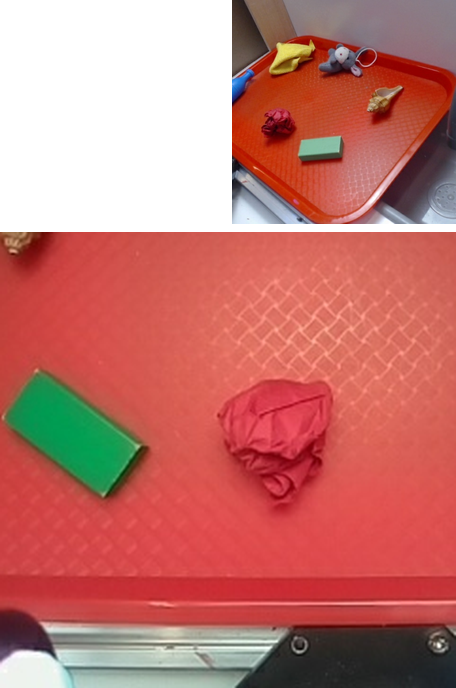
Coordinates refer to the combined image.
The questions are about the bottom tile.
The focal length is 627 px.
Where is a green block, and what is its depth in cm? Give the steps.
Position in the image: (74, 433)
Edge pixels: (19, 393), (126, 474)
Size in the image = sqrt((126 - 19)^2 + (474 - 393)^2) = 134 px
Physical size: about 6.3 cm
Depth = focal length * physical size / size in the image = 627 * 6.3 / 134 = 29.5 cm
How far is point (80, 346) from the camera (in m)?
0.306
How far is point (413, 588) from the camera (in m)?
0.286
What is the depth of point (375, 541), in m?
0.293
